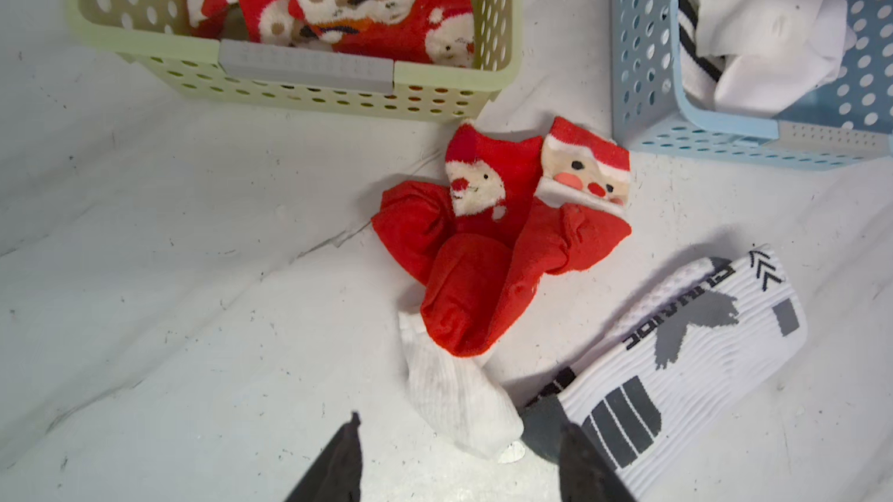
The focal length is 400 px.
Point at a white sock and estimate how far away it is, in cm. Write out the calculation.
Location: (706, 343)
Edge pixels: (633, 329), (714, 418)
Size in the image = sqrt((714 - 633)^2 + (418 - 329)^2) = 120 px
True size: about 8.4 cm
Distance = focal length * true size / size in the image = 400 * 8.4 / 120 = 28.0 cm
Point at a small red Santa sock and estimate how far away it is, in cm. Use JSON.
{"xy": [574, 229], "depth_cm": 22.9}
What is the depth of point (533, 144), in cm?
27.4
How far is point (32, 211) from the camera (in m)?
0.229
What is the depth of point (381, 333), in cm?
25.4
